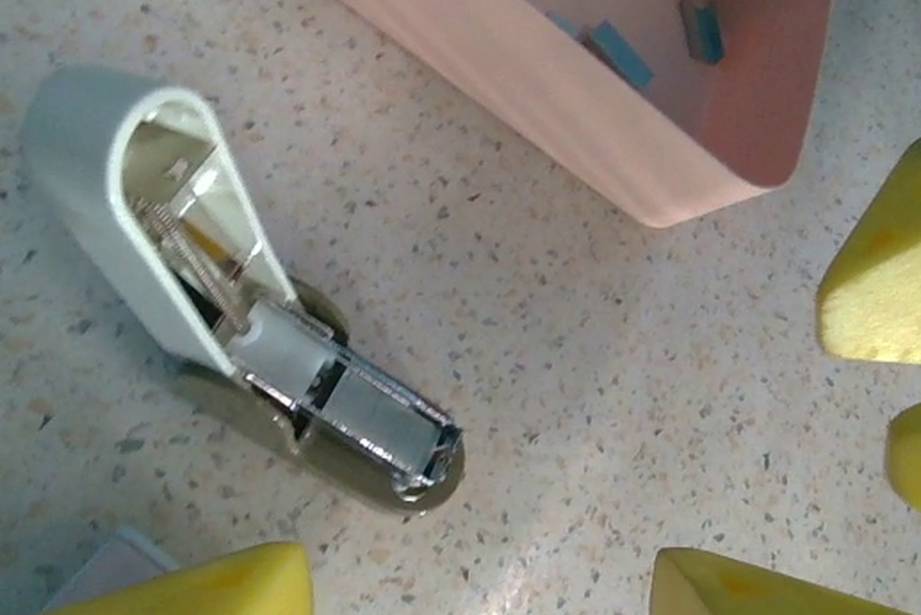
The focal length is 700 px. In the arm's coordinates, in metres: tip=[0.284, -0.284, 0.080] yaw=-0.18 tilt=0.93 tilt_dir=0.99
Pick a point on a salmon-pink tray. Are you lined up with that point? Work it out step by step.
Salmon-pink tray: pixel (683, 172)
Going straight down, the gripper lands at: (333, 583)
Gap right in the picture ≈ 0.080 m
Gap up in the picture ≈ 0.107 m
Picture right, in the arm's axes = (cos(yaw), sin(yaw)) = (cos(-0.18), sin(-0.18)) = (0.984, -0.179)
Picture up, in the arm's axes = (-sin(yaw), cos(yaw)) = (0.179, 0.984)
Move = gap right × picture right + gap up × picture up = 0.080 × (0.984, -0.179) + 0.107 × (0.179, 0.984) = (0.098, 0.091) m
New position = tip + move = (0.284, -0.284) + (0.098, 0.091) = (0.382, -0.193) m
Distance to move = √(0.098² + 0.091²) = 0.134 m
Lined up (within 0.02 m)? 0.134 ≥ 0.02, so no
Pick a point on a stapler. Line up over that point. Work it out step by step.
Stapler: pixel (257, 332)
Going straight down, the gripper lands at: (333, 583)
Gap right in the picture ≈ -0.026 m
Gap up in the picture ≈ 0.046 m
Picture right, in the arm's axes = (cos(yaw), sin(yaw)) = (cos(-0.18), sin(-0.18)) = (0.984, -0.179)
Picture up, in the arm's axes = (-sin(yaw), cos(yaw)) = (0.179, 0.984)
Move = gap right × picture right + gap up × picture up = -0.026 × (0.984, -0.179) + 0.046 × (0.179, 0.984) = (-0.017, 0.050) m
New position = tip + move = (0.284, -0.284) + (-0.017, 0.050) = (0.267, -0.234) m
Distance to move = √((-0.017)² + 0.050²) = 0.053 m
Already lined up (within 0.02 m)? 0.053 ≥ 0.02, so no
